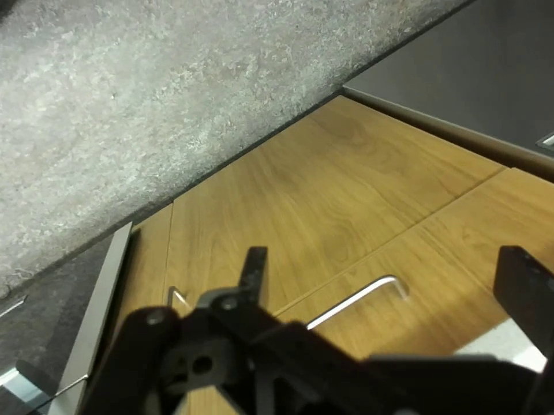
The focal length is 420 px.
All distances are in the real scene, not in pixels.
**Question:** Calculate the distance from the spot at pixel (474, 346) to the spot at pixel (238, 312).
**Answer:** About 0.252 metres, straight-line.

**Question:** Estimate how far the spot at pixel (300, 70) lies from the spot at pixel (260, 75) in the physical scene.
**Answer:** About 0.100 metres, straight-line.

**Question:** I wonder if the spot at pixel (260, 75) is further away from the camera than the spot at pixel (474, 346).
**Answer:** Yep.

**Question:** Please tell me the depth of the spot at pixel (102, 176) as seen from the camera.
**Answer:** Its depth is about 1.058 metres.

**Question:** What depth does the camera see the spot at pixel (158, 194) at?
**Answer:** It's roughly 1.104 metres from the lens.

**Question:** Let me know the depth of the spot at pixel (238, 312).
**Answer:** About 0.112 metres.

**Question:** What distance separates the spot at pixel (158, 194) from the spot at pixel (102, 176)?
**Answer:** Approximately 0.138 metres.

